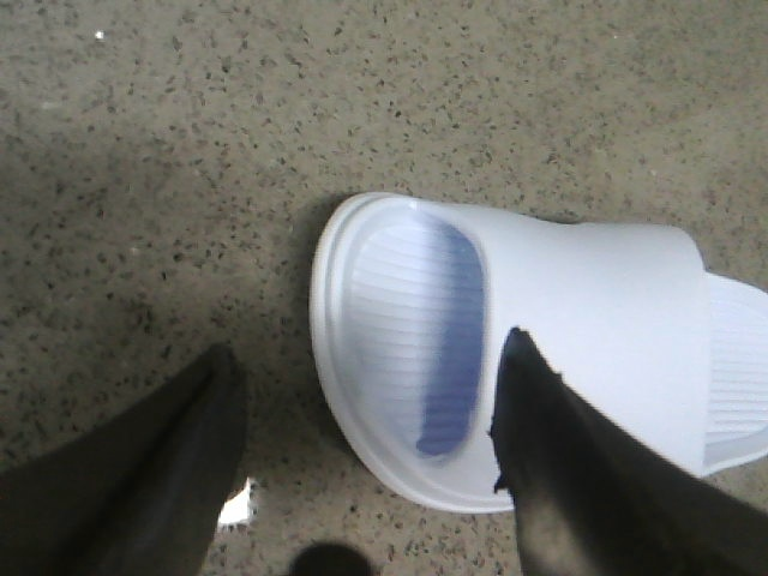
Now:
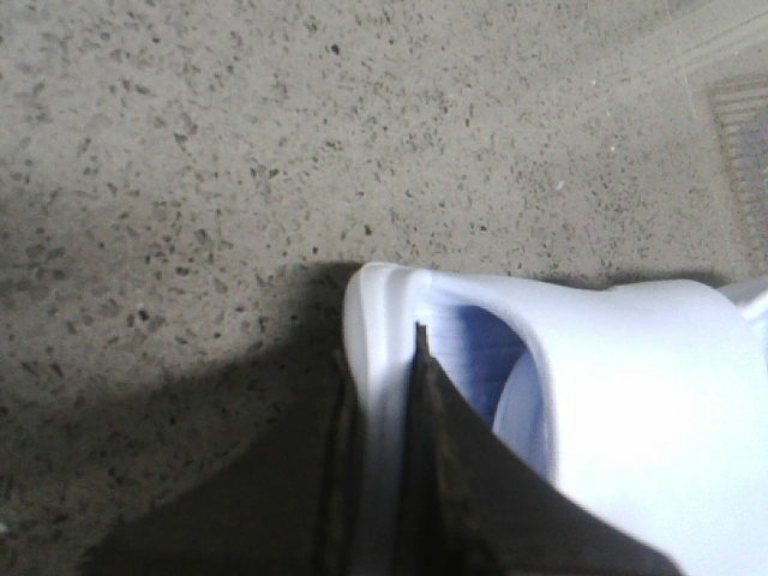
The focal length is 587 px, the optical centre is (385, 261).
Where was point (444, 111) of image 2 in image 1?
[714, 204]
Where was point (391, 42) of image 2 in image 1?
[685, 162]
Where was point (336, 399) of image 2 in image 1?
on the gripper
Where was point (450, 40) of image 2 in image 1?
[719, 153]
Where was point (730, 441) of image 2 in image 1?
out of view
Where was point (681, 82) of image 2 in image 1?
out of view
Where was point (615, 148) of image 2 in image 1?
out of view
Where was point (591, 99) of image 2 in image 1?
out of view
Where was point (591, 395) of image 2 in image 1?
out of view
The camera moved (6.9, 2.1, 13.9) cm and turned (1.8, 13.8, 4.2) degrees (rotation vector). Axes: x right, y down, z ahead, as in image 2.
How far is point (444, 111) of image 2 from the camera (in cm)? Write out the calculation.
Match in image 1: (714, 204)
Lens distortion: small
With the camera's turn undone = (714, 204) rotated by (-1.8, -13.8, -4.2) degrees = (543, 210)
Parallax in x = 543 - 444 = 99 px
Pixels from centre = 543 - 385 = 158 px
Depth = (focal length * move right - pixels from centre * move ahead) / parallax = (587 * 6.9 - 158 * 13.9) / 99 = (4050.3 - 2196.2) / 99 = 1854.1 / 99 = 18.7 cm
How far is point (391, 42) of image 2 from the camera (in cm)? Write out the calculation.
Match in image 1: (685, 162)
Lens distortion: small
With the camera's turn undone = (685, 162) rotated by (-1.8, -13.8, -4.2) degrees = (516, 174)
Parallax in y = 174 - 42 = 132 px
Pixels from centre = 174 - 261 = -87 px
Depth = (focal length * move down - pixels from centre * move ahead) / parallax = (587 * 2.1 - (-87) * 13.9) / 132 = (1232.7 - (-1209.3)) / 132 = 2442 / 132 = 18.5 cm
